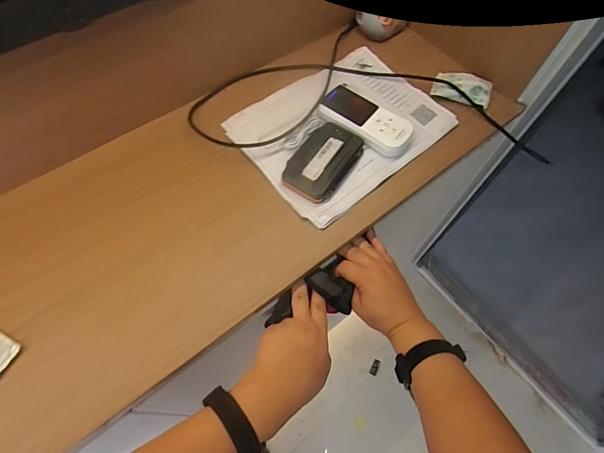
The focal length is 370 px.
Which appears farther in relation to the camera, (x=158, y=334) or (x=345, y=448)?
(x=345, y=448)

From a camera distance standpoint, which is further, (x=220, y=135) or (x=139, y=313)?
(x=220, y=135)

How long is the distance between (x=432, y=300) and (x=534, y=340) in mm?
469

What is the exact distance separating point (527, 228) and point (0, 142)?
183.9 centimetres

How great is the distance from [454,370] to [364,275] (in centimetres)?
15.1

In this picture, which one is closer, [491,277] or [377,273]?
[377,273]

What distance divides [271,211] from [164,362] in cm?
22.4

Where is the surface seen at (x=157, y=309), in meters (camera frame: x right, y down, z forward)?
(-0.171, 0.098, 0.441)

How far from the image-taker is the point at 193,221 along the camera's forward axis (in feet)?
1.63

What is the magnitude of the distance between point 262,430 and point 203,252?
0.22 metres

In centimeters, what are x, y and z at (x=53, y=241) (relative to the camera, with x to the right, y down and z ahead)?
(-31.4, 1.9, 47.1)

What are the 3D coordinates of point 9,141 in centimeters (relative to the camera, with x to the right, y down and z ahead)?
(-36.2, -10.5, 46.1)

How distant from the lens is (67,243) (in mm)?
471

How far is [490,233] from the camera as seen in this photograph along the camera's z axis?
1759 millimetres

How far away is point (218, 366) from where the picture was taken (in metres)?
0.48

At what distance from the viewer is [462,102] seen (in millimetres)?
608

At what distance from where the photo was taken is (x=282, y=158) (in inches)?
20.92

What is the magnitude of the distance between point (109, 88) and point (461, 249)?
1.70m

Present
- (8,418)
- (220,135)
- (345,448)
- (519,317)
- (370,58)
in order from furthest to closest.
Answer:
(519,317) → (345,448) → (370,58) → (220,135) → (8,418)

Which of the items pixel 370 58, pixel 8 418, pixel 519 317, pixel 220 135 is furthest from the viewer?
pixel 519 317

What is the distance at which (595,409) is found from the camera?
1.40 m

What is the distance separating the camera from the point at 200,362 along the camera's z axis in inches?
18.82

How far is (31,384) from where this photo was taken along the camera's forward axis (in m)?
0.39
